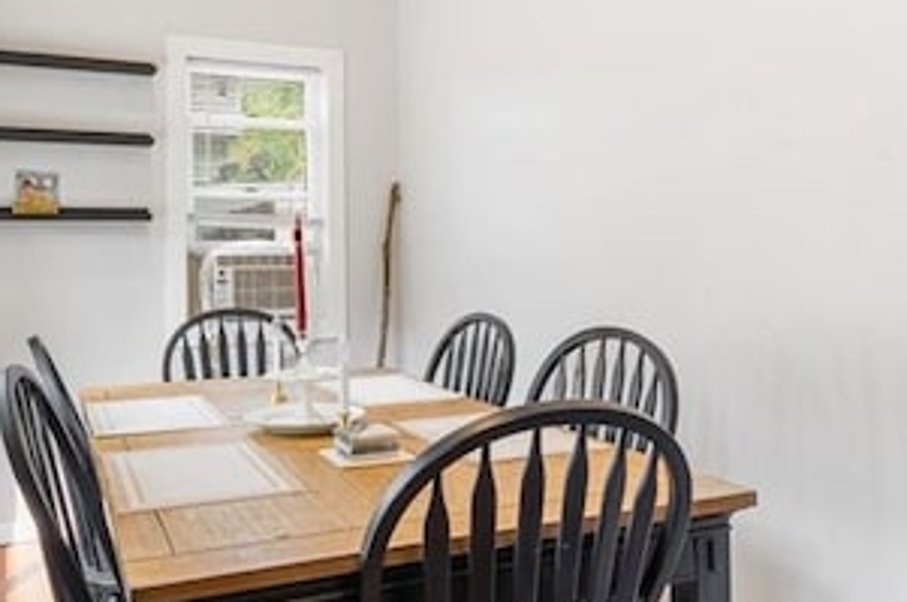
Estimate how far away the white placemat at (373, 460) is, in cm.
184.1
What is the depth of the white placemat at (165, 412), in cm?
228.5
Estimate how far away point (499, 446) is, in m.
2.041
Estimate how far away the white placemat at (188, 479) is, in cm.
172.1
